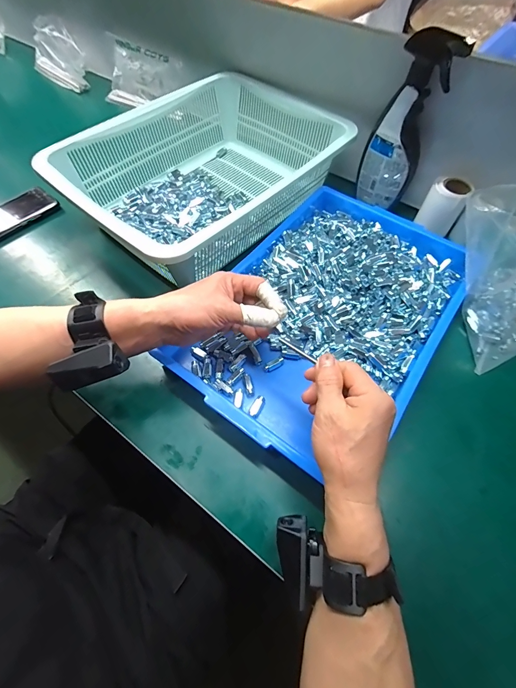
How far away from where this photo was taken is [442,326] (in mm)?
417

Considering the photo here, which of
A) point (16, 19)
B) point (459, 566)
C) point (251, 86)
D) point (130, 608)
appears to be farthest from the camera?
point (16, 19)

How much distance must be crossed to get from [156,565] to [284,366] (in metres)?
0.316

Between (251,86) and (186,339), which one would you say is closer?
(186,339)

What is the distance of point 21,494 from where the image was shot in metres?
0.515

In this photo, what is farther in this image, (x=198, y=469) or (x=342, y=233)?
(x=342, y=233)

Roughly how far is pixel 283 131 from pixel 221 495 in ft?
2.164

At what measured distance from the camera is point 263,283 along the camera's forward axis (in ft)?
1.207

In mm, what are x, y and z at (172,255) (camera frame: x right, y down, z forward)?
(-102, -105, 381)

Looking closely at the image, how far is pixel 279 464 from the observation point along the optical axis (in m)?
0.366

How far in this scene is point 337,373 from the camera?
29.9 centimetres

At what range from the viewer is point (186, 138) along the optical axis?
62.4 cm

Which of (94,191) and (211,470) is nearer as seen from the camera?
(211,470)

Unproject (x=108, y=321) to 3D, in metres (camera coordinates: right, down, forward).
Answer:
(-0.149, -0.022, 0.323)

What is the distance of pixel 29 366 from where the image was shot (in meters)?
0.324

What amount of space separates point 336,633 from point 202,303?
301 millimetres

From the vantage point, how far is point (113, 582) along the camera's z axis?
425mm

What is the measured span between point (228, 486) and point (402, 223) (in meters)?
0.475

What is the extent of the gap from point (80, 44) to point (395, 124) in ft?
2.732

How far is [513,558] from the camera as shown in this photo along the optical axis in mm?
317

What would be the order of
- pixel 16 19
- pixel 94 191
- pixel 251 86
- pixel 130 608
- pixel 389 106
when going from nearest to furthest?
pixel 130 608 → pixel 389 106 → pixel 94 191 → pixel 251 86 → pixel 16 19

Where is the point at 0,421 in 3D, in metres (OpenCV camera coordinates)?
(-0.911, 0.275, 1.145)

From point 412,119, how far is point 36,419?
141.7 cm
